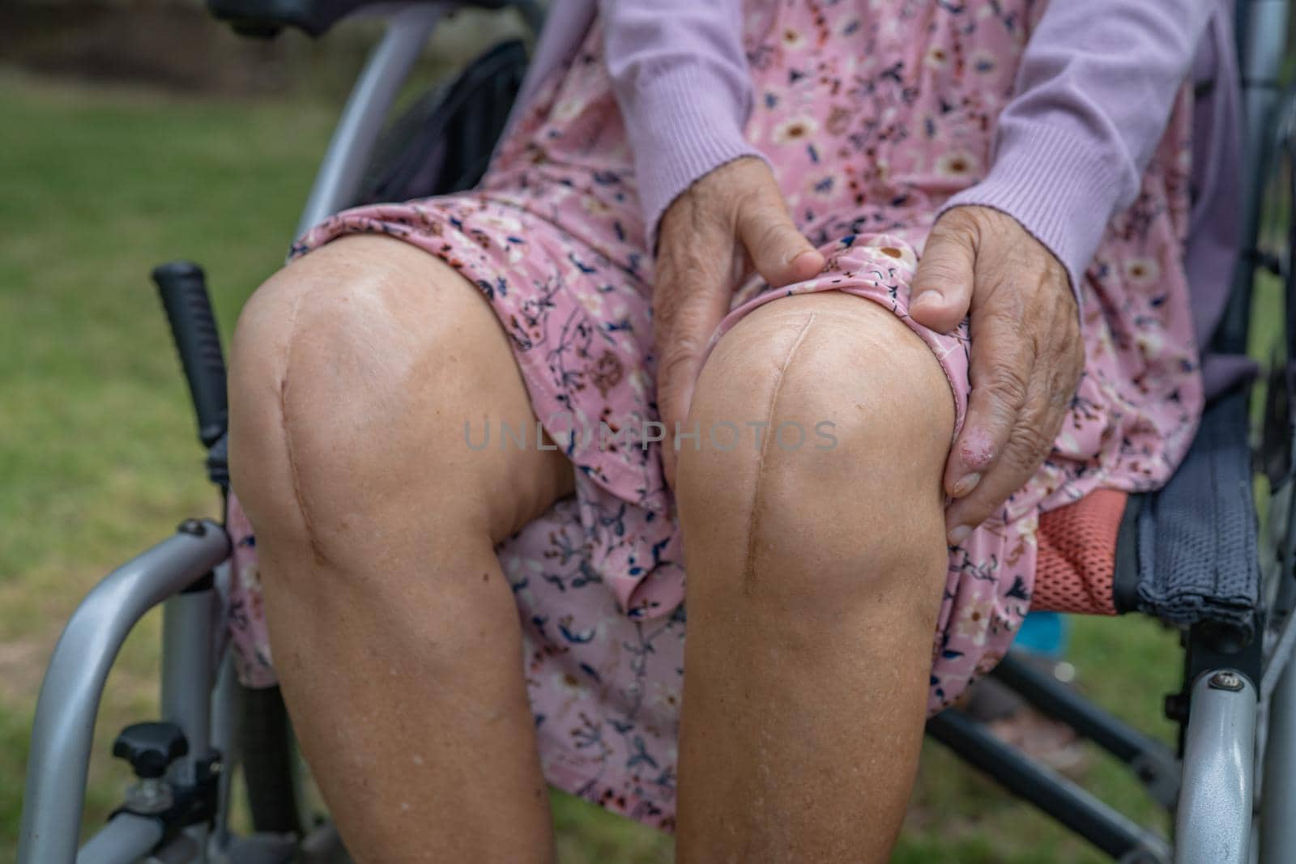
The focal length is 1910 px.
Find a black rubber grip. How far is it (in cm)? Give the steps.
Pixel: (196, 343)
Edges: (176, 261), (218, 440)
Size in the image = sqrt((218 - 176)**2 + (440 - 261)**2) = 184 px
Real size ~ 9.5 cm
Distance = focal length * real size / size in the image = 1910 * 9.5 / 184 = 98.6 cm
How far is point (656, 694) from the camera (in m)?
0.925
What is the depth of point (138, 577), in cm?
91.8
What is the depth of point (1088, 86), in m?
0.936
